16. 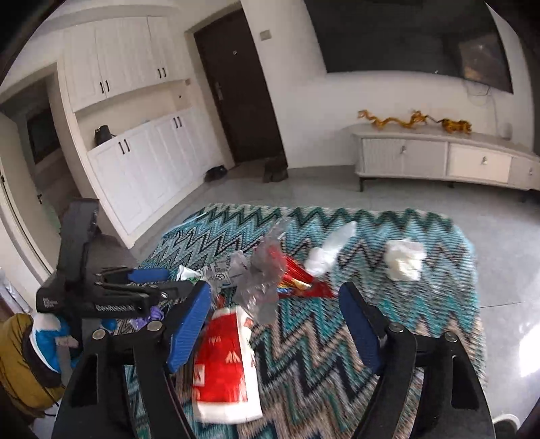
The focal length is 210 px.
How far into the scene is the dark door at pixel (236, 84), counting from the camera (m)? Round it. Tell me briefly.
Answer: Roughly 1.9m from the viewpoint.
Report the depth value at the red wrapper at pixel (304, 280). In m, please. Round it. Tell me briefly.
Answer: Estimated at 0.2m.
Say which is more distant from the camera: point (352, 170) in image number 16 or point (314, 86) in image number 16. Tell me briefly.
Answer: Point (352, 170) in image number 16 is farther.
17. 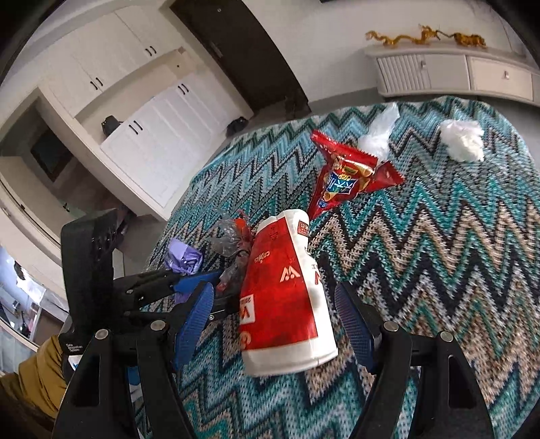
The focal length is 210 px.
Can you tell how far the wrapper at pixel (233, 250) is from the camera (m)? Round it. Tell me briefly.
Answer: Roughly 0.2m from the viewpoint.
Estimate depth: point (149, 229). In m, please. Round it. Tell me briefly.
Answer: Maybe 2.0m.
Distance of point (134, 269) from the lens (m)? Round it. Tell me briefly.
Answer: Point (134, 269) sits about 1.7m away.
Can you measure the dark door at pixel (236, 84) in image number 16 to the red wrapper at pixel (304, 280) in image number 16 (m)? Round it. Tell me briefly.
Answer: Around 2.5m.
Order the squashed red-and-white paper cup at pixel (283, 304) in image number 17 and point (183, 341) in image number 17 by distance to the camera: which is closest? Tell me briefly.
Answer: Point (183, 341) in image number 17, it seems.
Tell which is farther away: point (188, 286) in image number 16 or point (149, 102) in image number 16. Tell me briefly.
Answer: Point (149, 102) in image number 16, I'd say.
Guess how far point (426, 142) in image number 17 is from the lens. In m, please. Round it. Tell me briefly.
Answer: Roughly 0.2m.
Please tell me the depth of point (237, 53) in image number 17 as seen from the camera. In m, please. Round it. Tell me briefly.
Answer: Depth: 1.7m.
